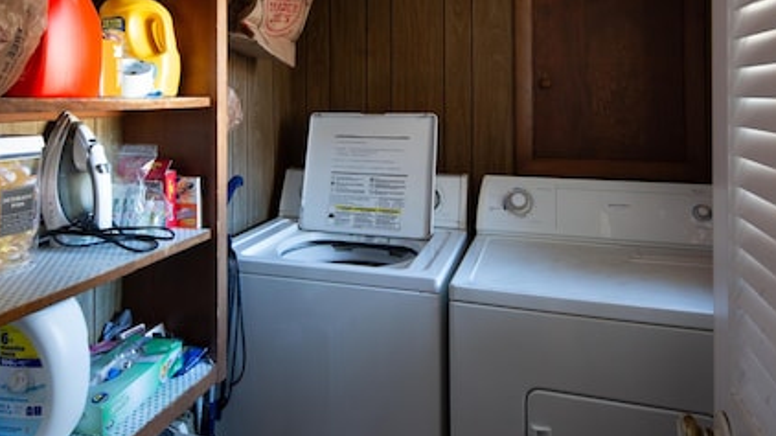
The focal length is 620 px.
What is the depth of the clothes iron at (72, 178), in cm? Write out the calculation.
Edge pixels: (73, 114), (76, 228)
Physical span parallel to the image plane ~ 23.9 cm
Apparent span = sqrt((76 - 73)**2 + (228 - 114)**2) = 114 px
Distance from the camera = focal length * physical span / apparent span = 620 * 23.9 / 114 = 130.0 cm
